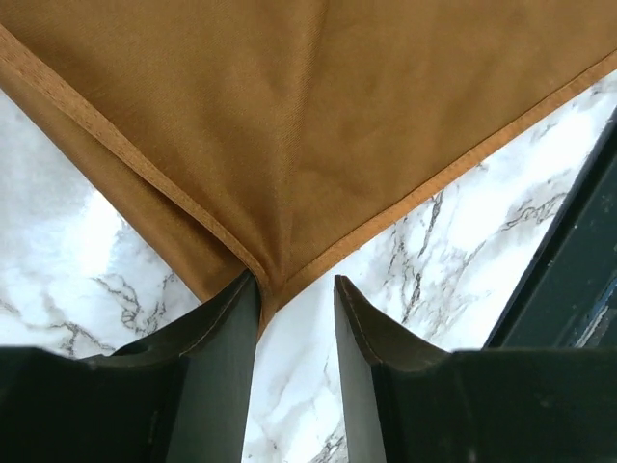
What distance separates the spot at pixel (414,340) from the camera? 8.2 cm
Which is nearer to the camera, would you say: the spot at pixel (25,294) or the spot at pixel (75,70)? the spot at pixel (75,70)
What's the distance from my viewpoint to the spot at pixel (464,241)? 19.8 cm
